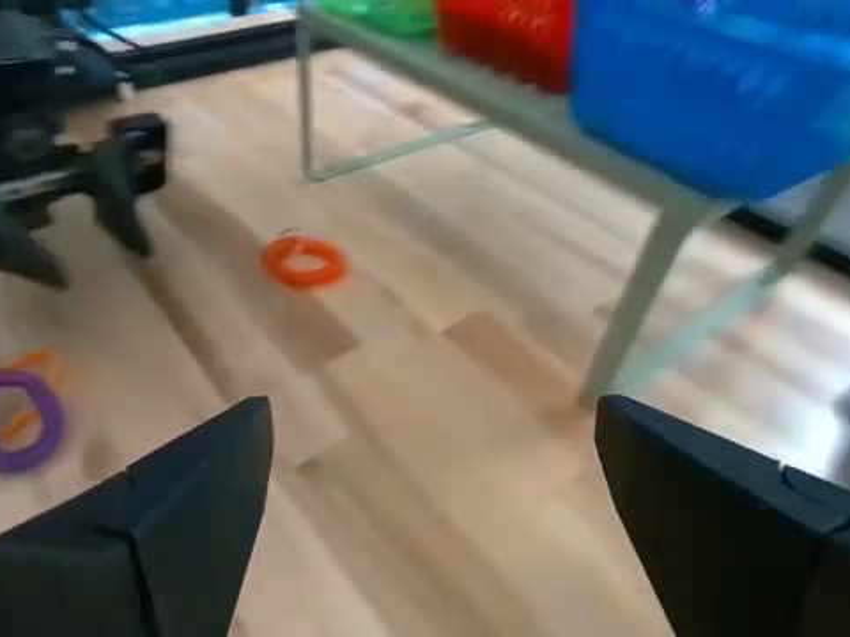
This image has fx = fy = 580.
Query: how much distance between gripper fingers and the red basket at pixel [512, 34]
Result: Approx. 24.0 cm
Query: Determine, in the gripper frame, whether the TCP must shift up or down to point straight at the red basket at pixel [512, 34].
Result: Up
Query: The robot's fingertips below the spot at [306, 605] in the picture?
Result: No
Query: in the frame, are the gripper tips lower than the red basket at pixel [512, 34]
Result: Yes
